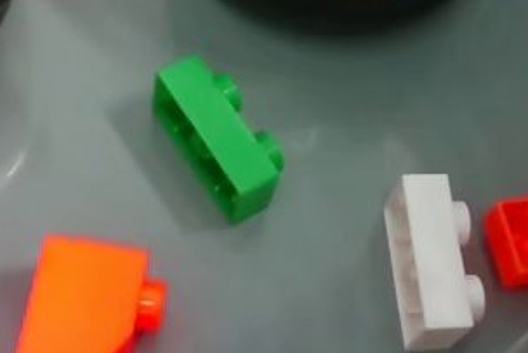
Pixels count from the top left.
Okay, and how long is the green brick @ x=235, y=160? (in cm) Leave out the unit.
3.2
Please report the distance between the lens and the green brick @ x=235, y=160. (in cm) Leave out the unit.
19.2
